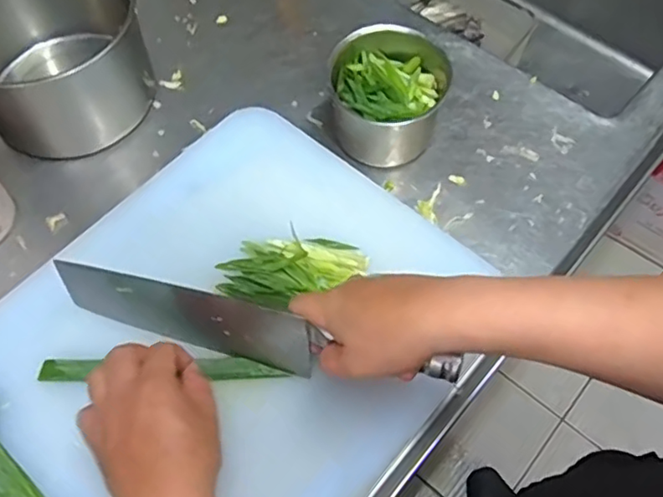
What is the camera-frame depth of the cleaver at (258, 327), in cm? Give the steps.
Opposite edges: (62, 280), (456, 379)
True span parallel to the image plane ~ 31.9 cm
Span in the image = sqrt((456 - 62)**2 + (379 - 280)**2) = 406 px
Focal length ~ 610 px
Distance from the camera = focal length * true span / span in the image = 610 * 31.9 / 406 = 47.9 cm
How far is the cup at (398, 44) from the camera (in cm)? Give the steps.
Opposite edges: (388, 23), (388, 168)
True span parallel to the image plane ~ 14.9 cm
Span in the image = 168 - 23 = 145 px
Distance from the camera = focal length * true span / span in the image = 610 * 14.9 / 145 = 62.7 cm
